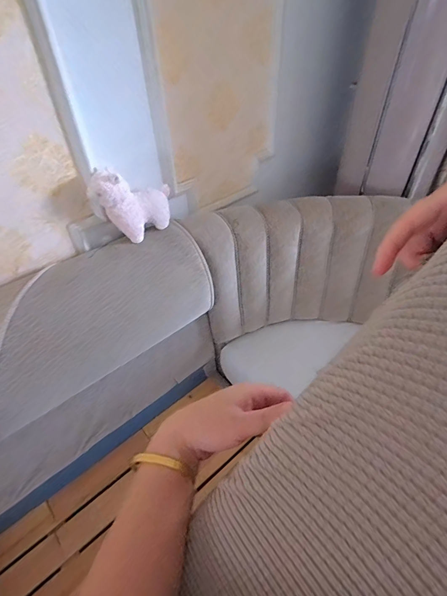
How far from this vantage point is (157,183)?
1.009 metres

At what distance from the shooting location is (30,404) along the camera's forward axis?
789 mm

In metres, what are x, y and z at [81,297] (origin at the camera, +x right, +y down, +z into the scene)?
(-0.390, -0.001, 0.885)

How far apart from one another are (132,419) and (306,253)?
90.2cm

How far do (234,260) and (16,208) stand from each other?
0.631 meters

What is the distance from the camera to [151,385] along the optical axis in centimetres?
123.2

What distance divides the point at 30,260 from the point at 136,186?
36.6 centimetres

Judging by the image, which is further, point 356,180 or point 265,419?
point 356,180

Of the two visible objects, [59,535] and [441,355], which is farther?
[59,535]

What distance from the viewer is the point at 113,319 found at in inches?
36.88

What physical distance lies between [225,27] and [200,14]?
0.095 m

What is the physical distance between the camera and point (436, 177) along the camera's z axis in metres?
1.281

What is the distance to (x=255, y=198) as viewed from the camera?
4.100ft

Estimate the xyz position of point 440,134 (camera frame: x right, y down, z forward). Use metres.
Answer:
(0.801, -0.604, 1.195)

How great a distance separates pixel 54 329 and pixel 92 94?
23.64 inches

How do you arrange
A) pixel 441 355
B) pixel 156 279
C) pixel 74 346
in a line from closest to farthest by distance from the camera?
pixel 441 355 < pixel 74 346 < pixel 156 279

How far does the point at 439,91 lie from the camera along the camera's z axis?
1.114 m

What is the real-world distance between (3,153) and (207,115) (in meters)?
0.645

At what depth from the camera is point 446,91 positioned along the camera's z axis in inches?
43.65

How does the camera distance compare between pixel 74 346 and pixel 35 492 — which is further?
pixel 35 492

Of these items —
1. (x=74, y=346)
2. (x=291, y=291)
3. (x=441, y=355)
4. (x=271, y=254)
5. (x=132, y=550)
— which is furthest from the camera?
(x=291, y=291)

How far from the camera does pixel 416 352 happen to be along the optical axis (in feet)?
0.530

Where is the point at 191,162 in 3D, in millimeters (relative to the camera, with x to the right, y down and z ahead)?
(-106, -447, 1066)
